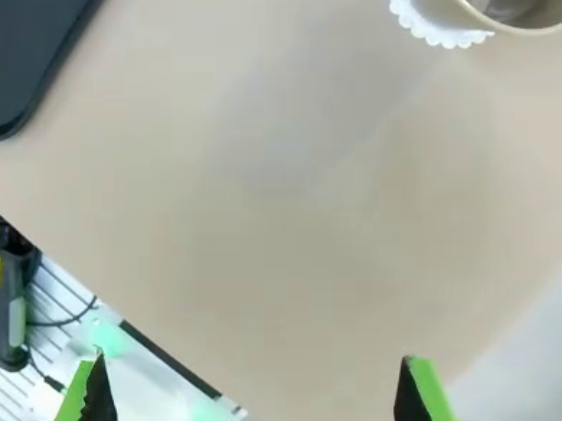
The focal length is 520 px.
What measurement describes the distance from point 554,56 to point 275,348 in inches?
12.93

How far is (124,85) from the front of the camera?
0.390m

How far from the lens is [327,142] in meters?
0.387

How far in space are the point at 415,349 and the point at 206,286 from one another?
18.6 cm

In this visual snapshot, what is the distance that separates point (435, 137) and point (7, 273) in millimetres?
502

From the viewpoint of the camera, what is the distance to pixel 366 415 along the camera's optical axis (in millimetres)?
452

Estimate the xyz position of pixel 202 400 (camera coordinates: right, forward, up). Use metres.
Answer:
(-0.097, 0.627, -0.239)

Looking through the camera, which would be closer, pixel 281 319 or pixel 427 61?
pixel 427 61

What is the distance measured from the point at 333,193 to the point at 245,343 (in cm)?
15.2

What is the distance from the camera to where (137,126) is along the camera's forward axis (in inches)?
15.68

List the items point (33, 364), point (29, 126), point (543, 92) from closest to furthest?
point (543, 92) → point (29, 126) → point (33, 364)

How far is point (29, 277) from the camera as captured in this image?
60.8 centimetres

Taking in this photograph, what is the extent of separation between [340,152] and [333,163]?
0.034ft

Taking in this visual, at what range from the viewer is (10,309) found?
58.6 centimetres

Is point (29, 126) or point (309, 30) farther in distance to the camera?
point (29, 126)

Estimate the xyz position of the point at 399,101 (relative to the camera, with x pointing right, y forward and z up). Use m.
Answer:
(0.087, 0.372, 0.080)

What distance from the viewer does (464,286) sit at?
16.01 inches

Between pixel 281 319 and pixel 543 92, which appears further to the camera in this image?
pixel 281 319

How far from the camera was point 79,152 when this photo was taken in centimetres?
41.0

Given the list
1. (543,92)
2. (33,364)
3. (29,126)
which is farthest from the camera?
(33,364)

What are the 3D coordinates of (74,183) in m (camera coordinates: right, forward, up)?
(-0.174, 0.417, 0.023)

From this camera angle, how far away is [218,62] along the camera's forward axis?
37.8 cm

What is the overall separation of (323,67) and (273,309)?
199 millimetres
